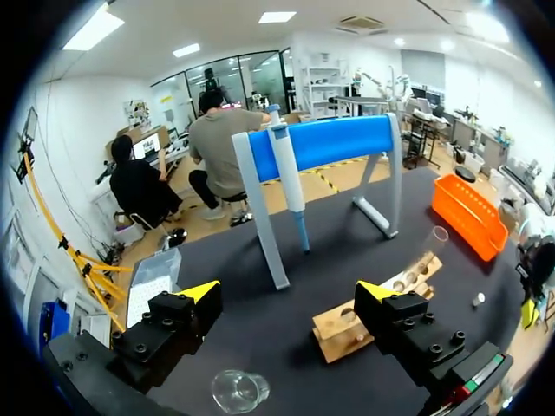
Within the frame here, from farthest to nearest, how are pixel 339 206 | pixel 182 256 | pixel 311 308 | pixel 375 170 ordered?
pixel 375 170
pixel 339 206
pixel 182 256
pixel 311 308

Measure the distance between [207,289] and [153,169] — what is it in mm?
1576

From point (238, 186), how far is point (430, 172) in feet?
3.924

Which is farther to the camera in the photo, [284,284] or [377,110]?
[377,110]

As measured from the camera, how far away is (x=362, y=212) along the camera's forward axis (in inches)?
18.56

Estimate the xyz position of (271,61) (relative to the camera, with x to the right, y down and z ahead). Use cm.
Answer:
(-45.4, -467.2, 406.1)

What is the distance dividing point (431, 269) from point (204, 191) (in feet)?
5.448

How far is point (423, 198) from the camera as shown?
0.480 m

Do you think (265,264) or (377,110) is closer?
(265,264)

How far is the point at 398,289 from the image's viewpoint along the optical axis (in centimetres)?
22.2

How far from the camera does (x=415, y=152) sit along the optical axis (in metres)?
2.099

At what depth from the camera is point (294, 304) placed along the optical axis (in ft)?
1.034

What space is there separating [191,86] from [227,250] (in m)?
5.810

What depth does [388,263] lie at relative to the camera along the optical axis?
34.6 cm

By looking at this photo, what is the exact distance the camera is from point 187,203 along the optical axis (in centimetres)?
210.3

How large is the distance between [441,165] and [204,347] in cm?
341.0

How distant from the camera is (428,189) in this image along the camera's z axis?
1.668 feet

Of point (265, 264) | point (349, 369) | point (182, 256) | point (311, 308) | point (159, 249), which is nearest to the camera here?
point (349, 369)

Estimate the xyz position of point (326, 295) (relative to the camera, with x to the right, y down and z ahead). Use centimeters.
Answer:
(7.4, 14.8, 31.9)

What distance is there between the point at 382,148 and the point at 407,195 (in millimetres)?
303

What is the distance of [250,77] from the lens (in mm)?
4213

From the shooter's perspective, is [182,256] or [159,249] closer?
[182,256]

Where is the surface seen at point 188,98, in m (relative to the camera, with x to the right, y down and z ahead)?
(-2.864, -3.468, 3.973)
